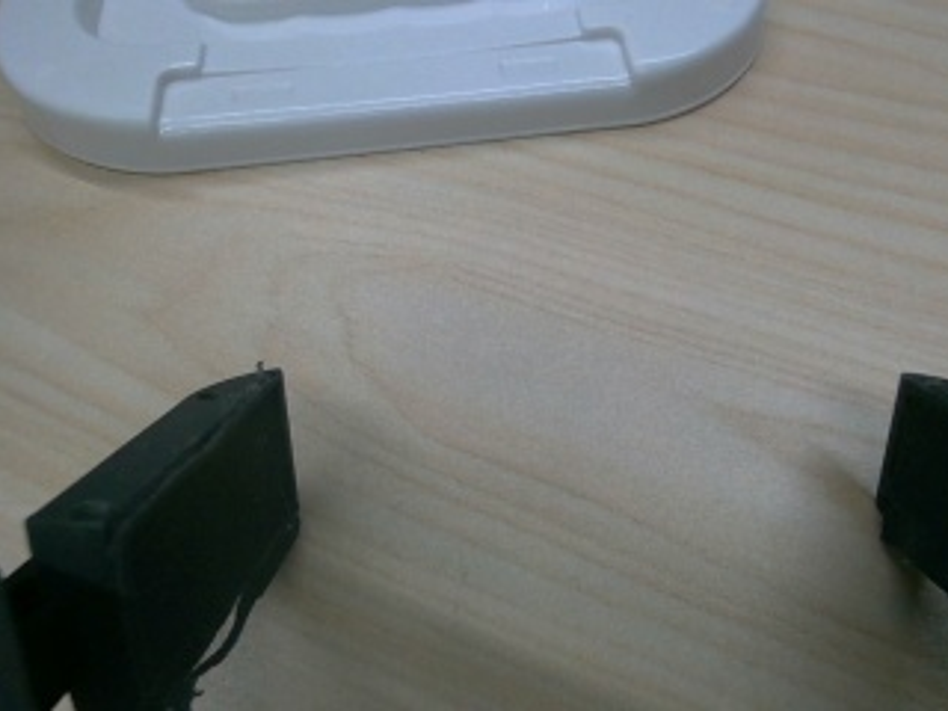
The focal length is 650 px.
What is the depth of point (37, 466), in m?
0.102
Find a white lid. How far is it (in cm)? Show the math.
Location: (167, 84)
Edge pixels: (13, 85), (730, 85)
Size in the image = 730 - 13 = 717 px
Real size ~ 14.4 cm
Distance from the camera = focal length * real size / size in the image = 650 * 14.4 / 717 = 13.1 cm
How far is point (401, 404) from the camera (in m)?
0.106
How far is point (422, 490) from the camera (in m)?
0.099
